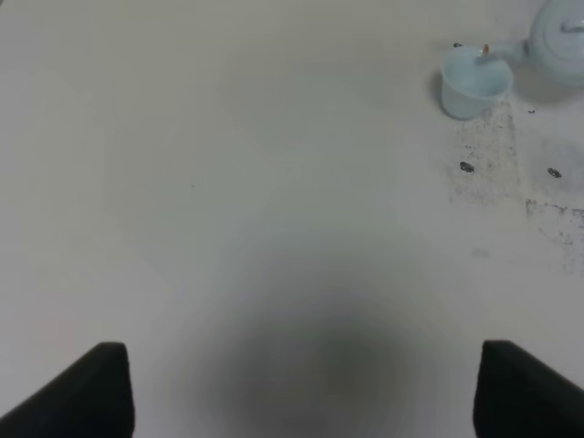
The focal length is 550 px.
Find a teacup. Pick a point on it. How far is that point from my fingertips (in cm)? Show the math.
Where the fingertips would meet: pixel (312, 357), depth ≈ 12.4 cm
Teacup: pixel (473, 80), depth ≈ 47.8 cm
Forward = object depth - fingertip depth = 47.8 - 12.4 = 35.4 cm
Right of the fingertips ≈ 14.8 cm
Down from the fingertips ≈ -15.2 cm
Total distance = sqrt(forward^2 + right^2 + down^2) = sqrt(35.4^2 + 14.8^2 + (-15.2)^2) = 41.3 cm
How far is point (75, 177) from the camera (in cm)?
41.3
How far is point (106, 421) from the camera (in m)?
0.11
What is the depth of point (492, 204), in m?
0.43
